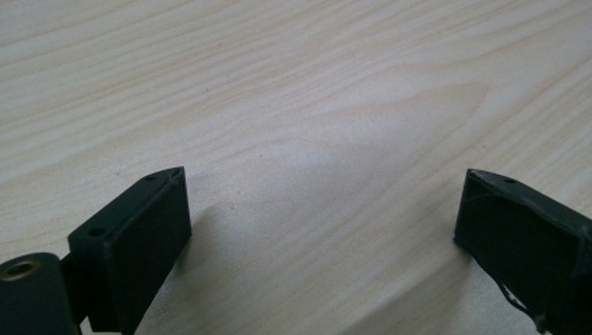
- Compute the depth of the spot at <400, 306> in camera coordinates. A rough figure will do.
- 9 centimetres
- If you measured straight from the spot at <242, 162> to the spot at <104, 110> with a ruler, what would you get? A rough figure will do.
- 6 centimetres
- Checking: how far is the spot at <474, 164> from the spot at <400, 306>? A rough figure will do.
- 6 centimetres
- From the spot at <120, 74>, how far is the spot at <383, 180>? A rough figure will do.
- 12 centimetres
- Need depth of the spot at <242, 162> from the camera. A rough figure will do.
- 11 centimetres
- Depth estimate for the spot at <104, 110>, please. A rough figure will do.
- 12 centimetres
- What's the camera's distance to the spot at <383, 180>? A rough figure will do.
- 10 centimetres
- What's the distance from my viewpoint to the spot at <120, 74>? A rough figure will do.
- 13 centimetres
